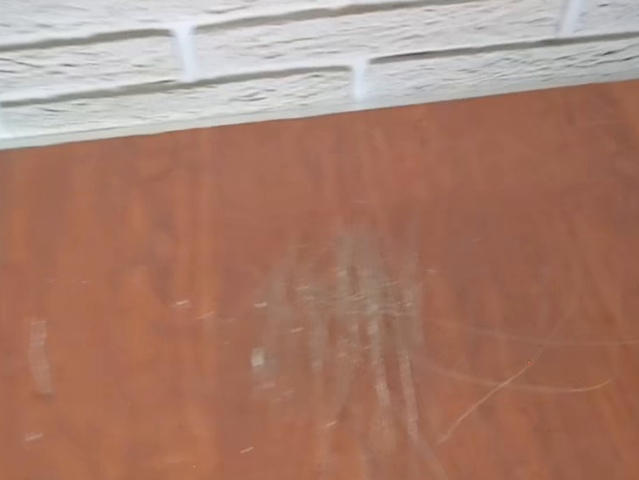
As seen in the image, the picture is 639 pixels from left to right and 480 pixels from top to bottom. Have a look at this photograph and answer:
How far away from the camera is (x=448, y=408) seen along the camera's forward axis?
1.134 ft

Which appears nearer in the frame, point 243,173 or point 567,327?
point 567,327

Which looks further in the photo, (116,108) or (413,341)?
(116,108)

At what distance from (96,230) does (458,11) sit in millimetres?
312

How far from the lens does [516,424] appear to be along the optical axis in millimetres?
340

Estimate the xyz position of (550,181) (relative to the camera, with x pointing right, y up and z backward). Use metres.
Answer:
(0.171, 0.039, -0.442)

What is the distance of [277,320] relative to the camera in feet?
1.246

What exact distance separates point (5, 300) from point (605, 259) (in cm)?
40.8

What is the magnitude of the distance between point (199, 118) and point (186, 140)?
0.029 meters

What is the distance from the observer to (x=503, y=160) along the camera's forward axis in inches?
17.96

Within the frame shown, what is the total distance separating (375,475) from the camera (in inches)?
12.80

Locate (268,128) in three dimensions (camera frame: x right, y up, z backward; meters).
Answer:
(-0.043, 0.082, -0.478)

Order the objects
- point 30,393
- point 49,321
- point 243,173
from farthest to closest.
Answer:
point 243,173 → point 49,321 → point 30,393

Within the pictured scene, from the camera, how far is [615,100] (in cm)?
48.5

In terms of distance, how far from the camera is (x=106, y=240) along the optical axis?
16.49 inches

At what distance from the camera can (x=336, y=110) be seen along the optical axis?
0.505 metres

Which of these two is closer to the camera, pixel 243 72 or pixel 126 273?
pixel 126 273

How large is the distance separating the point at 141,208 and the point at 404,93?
9.17 inches

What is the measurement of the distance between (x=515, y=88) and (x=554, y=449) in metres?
0.291

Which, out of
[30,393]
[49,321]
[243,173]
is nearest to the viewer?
[30,393]

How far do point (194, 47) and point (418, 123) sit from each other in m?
0.182

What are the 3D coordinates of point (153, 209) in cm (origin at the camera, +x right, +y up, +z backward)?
(-12.3, 2.0, -43.3)

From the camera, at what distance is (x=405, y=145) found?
466mm
